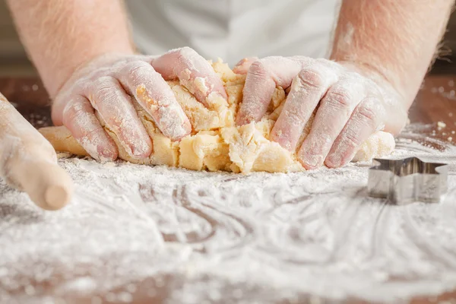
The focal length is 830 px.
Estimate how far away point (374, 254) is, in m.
0.49
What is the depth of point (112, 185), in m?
0.59
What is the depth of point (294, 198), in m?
0.57
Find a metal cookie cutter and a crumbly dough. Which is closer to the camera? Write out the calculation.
Metal cookie cutter: pixel (407, 180), depth ≈ 55.4 cm
Crumbly dough: pixel (219, 136), depth ≈ 63.0 cm
Depths: 55.4 < 63.0
Closer to the camera: metal cookie cutter
